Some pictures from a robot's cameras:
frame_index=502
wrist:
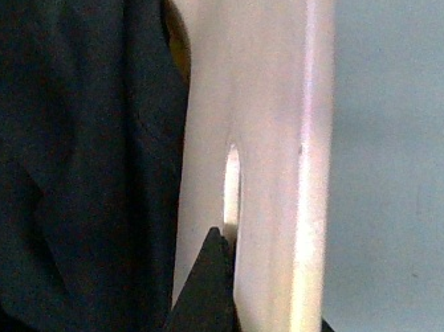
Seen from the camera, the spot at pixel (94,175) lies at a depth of one hundred eighty-two millimetres.
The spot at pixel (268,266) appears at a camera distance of seventy-two millimetres.
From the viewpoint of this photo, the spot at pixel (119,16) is one hundred eighty-six millimetres away.
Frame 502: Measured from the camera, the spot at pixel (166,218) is one hundred ninety-one millimetres away.
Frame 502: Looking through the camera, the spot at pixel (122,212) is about one hundred eighty-three millimetres away.
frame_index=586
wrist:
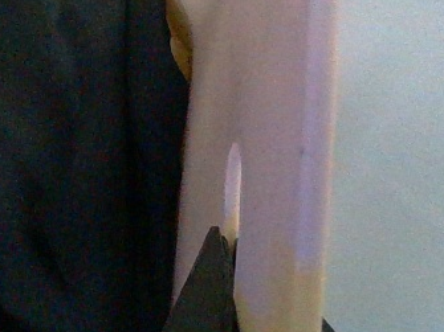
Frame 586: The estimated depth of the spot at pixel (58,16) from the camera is one hundred eighty-nine millimetres.
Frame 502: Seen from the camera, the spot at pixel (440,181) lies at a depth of three hundred fifty-seven millimetres.
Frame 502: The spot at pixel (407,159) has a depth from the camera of three hundred fifty-four millimetres.
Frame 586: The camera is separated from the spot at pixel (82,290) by one hundred eighty millimetres.
